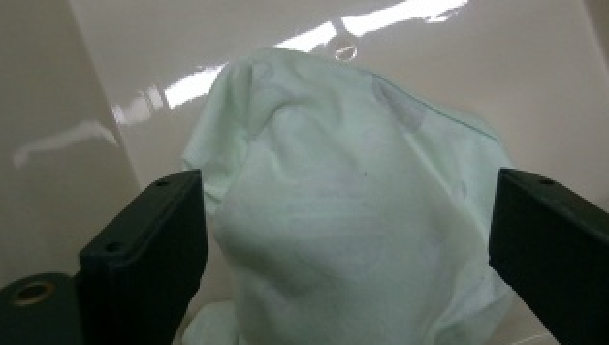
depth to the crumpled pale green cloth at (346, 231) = 9.1 cm
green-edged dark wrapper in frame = no
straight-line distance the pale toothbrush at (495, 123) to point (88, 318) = not in view
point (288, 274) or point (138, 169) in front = point (288, 274)
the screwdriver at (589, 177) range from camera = no screwdriver visible
